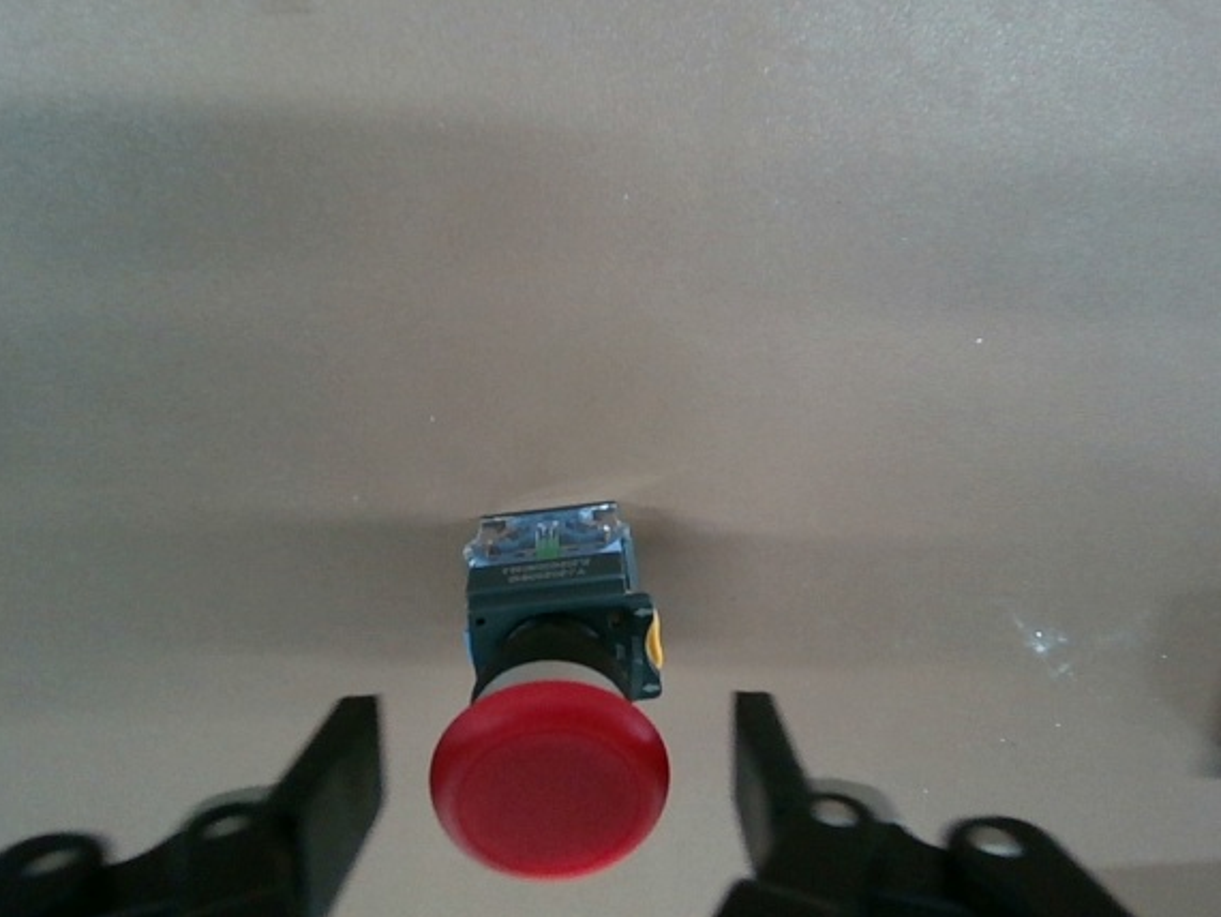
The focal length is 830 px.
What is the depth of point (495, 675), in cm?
14.0
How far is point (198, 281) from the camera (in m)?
0.17
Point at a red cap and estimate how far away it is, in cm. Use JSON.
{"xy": [549, 780], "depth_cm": 12.9}
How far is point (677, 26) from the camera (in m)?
0.16
